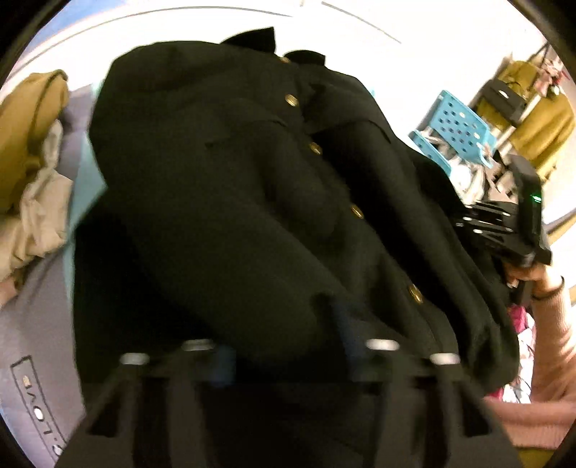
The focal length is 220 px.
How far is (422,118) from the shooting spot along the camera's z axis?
624 millimetres

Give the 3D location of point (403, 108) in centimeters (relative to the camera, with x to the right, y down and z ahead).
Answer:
(36.9, -44.3, 54.1)

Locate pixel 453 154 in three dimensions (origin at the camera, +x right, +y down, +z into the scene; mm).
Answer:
(629, -350, 616)

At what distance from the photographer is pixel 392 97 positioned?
48.2 centimetres

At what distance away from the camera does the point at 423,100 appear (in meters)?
0.528

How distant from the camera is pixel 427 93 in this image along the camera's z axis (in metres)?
0.501

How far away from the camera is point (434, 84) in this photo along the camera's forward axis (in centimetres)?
46.4

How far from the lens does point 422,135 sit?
687mm

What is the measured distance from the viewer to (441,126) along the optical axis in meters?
0.598

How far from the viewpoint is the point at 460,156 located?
58.5 cm

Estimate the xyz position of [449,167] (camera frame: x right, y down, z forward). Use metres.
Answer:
(0.605, -0.294, 0.628)

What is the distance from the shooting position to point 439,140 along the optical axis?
0.645 metres
